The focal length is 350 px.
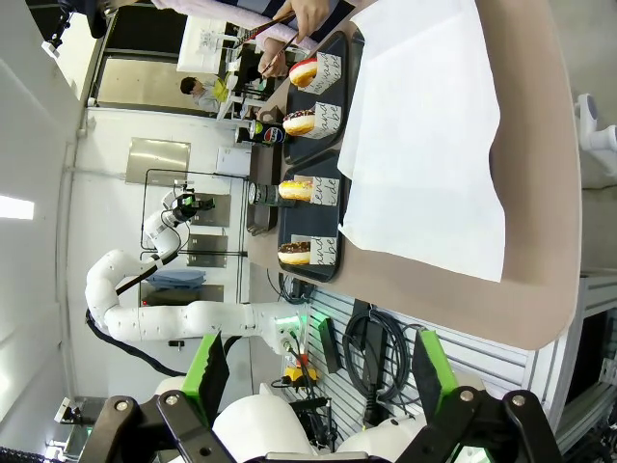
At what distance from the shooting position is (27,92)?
2248mm

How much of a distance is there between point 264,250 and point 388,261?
2.023 ft

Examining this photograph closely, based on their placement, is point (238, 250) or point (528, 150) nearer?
point (528, 150)

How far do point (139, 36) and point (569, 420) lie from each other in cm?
500.2

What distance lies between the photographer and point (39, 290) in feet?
9.421

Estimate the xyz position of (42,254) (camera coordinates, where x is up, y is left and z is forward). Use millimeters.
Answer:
(-121, 2702, 2951)

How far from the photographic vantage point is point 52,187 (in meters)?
3.085

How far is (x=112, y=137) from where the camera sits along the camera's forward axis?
12.082ft

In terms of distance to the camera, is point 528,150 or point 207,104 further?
point 207,104

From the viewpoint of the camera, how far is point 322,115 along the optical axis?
65.8 centimetres

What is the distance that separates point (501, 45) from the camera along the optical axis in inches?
12.15

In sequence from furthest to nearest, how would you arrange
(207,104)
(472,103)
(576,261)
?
1. (207,104)
2. (472,103)
3. (576,261)

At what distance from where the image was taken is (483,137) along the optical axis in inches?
11.90

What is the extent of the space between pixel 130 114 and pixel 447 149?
4.298 meters

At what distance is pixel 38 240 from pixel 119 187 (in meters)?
1.215

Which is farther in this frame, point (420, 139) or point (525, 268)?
point (420, 139)

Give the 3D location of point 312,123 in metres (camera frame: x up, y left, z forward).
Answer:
(0.232, -0.019, 0.662)

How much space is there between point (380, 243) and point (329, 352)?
0.579m

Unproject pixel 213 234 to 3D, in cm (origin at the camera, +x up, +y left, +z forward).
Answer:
(9.2, 108.5, 415.8)

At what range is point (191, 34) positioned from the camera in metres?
2.478

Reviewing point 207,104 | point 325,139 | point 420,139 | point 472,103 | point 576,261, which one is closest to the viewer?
point 576,261

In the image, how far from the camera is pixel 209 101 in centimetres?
342.6

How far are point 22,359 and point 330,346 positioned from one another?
10.479 feet
